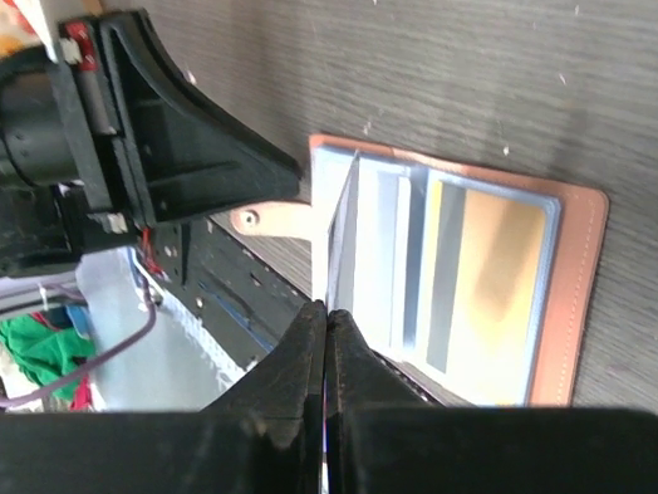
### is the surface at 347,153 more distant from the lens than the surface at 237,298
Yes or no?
no

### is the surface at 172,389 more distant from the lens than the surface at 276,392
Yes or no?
yes

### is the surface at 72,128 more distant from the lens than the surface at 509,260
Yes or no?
yes

